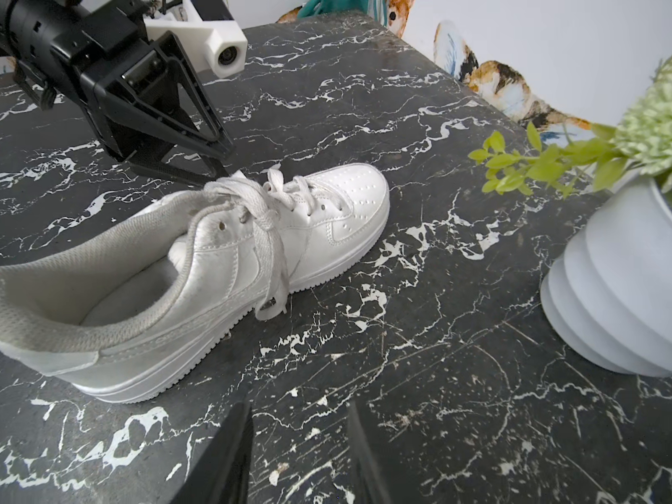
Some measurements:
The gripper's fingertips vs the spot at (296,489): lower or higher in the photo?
higher
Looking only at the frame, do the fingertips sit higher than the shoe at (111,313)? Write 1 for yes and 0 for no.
0
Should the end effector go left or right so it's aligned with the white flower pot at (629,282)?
right
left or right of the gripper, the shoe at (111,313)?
left
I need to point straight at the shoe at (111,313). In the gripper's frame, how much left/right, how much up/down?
0.124 metres left, 0.026 metres down
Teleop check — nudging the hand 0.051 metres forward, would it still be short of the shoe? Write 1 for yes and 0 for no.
1
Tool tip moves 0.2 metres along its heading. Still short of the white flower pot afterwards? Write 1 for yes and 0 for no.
0
